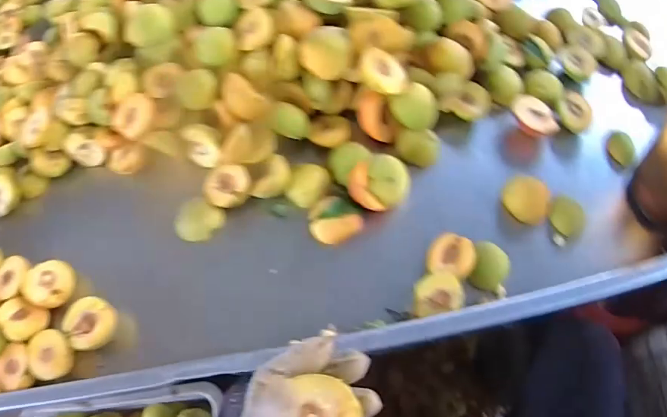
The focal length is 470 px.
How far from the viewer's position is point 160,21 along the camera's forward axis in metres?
0.59

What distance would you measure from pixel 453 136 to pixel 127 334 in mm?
493

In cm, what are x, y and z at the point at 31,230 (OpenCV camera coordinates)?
(-45.8, 2.0, 60.8)

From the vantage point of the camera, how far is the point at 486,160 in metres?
0.59

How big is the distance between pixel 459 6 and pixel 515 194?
0.892ft

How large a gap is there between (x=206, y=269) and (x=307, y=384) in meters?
0.32

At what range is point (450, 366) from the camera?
785 mm

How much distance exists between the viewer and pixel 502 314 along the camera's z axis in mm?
451

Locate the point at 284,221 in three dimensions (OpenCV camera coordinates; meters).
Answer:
(-0.060, 0.017, 0.569)

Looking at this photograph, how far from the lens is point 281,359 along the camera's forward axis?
294 mm

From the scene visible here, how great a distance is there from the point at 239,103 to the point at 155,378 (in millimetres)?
342

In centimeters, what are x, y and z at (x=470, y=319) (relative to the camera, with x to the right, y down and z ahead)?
(14.3, 10.2, 44.9)

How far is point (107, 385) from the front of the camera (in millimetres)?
439

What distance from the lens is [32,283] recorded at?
0.50m

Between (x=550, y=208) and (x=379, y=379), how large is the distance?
39.7 centimetres

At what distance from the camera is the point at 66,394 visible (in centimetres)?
43.2

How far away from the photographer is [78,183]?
0.62 m
